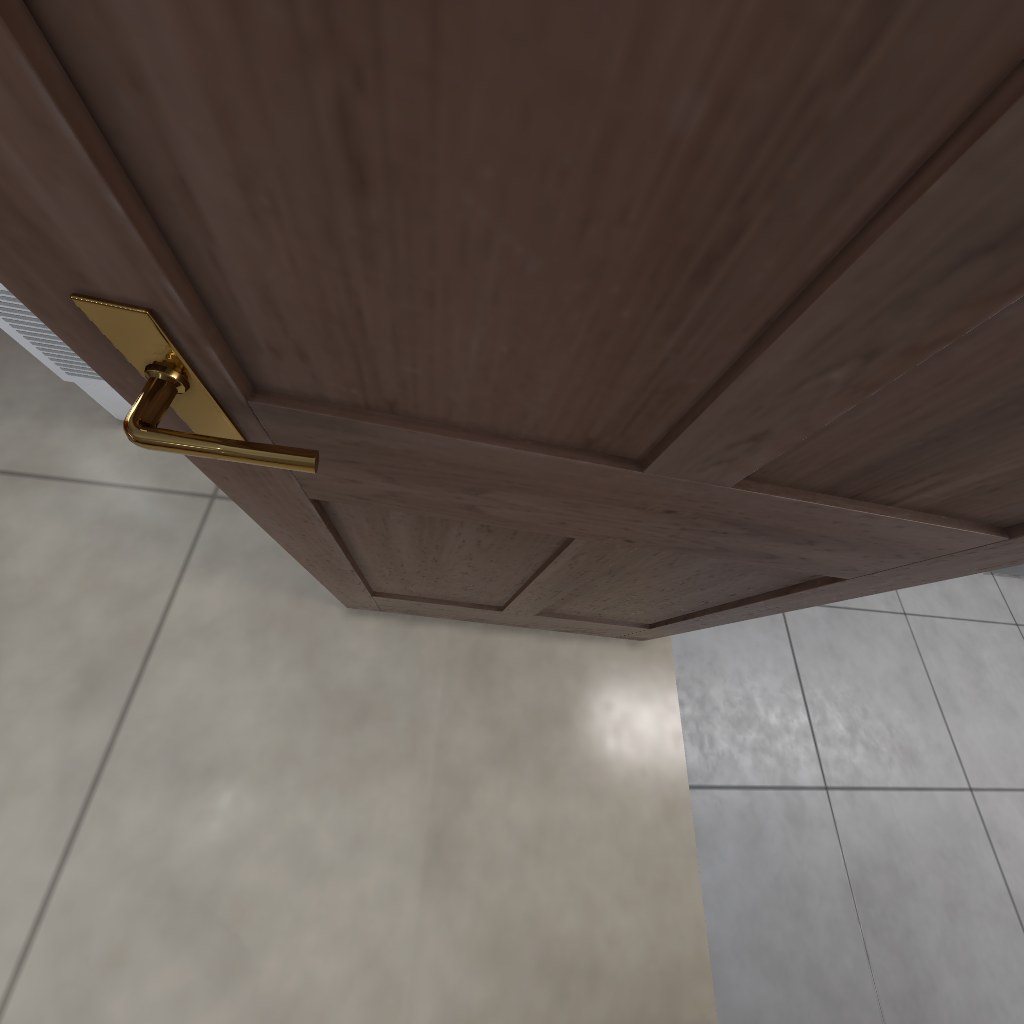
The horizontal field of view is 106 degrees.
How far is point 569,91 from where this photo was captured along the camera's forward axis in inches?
5.70

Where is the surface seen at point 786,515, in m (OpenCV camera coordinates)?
(0.292, 0.004, 0.409)

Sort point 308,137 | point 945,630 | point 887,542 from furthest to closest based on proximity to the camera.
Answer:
point 945,630, point 887,542, point 308,137

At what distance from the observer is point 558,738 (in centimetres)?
115.5

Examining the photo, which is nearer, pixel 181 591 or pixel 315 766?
pixel 315 766

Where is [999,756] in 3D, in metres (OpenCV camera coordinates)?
(1.798, 0.902, 1.416)

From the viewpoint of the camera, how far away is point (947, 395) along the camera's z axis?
0.860ft

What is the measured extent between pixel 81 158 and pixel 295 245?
0.264 feet

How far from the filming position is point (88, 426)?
49.39 inches

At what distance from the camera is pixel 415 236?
0.20m

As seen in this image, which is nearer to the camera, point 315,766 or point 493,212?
point 493,212

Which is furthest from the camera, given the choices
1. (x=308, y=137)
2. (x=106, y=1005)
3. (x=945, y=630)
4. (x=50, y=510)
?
(x=945, y=630)

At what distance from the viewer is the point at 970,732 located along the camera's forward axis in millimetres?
1433

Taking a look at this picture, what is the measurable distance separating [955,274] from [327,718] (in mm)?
1327

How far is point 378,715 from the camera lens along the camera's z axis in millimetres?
1089

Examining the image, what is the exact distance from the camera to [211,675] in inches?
41.36

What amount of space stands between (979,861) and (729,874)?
0.92 meters

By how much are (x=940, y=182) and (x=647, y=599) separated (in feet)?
2.54

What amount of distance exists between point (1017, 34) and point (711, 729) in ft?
4.93

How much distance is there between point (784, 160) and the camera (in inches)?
6.22

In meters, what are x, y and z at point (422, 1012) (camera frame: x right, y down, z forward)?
(-0.204, 1.139, 0.874)

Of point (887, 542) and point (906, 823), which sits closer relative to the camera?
point (887, 542)

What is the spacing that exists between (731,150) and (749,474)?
0.826 ft
